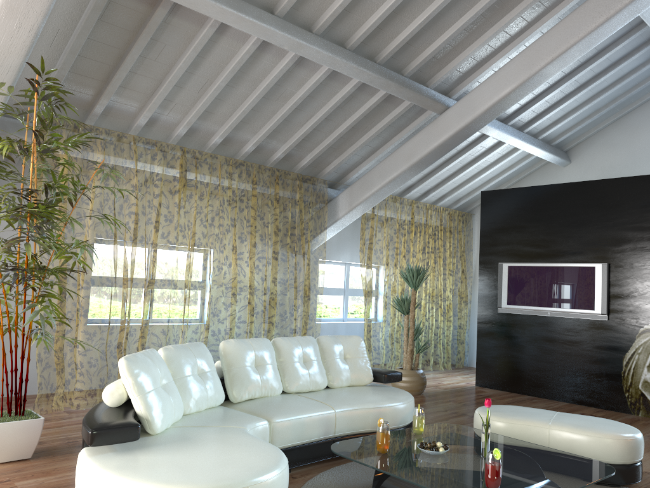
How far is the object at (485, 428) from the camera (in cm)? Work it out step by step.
Opposite edges: (486, 398), (483, 458)
Actual size ≈ 33.4 cm
Apparent size = √((486 - 483)² + (458 - 398)²) = 60 px
Focal length ≈ 560 px
Depth = focal length · actual size / apparent size = 560 · 33.4 / 60 = 311.7 cm
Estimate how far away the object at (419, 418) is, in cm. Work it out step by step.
Opposite edges: (418, 405), (418, 435)
Actual size ≈ 18.9 cm
Apparent size = 435 - 405 = 30 px
Depth = focal length · actual size / apparent size = 560 · 18.9 / 30 = 352.8 cm
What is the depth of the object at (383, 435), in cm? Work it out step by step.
Opposite edges: (382, 418), (382, 453)
Actual size ≈ 19.5 cm
Apparent size = 453 - 418 = 35 px
Depth = focal length · actual size / apparent size = 560 · 19.5 / 35 = 312.0 cm
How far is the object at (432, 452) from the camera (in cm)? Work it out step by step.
Opposite edges: (417, 446), (449, 449)
Actual size ≈ 17.9 cm
Apparent size = √((449 - 417)² + (449 - 446)²) = 32 px
Depth = focal length · actual size / apparent size = 560 · 17.9 / 32 = 313.2 cm
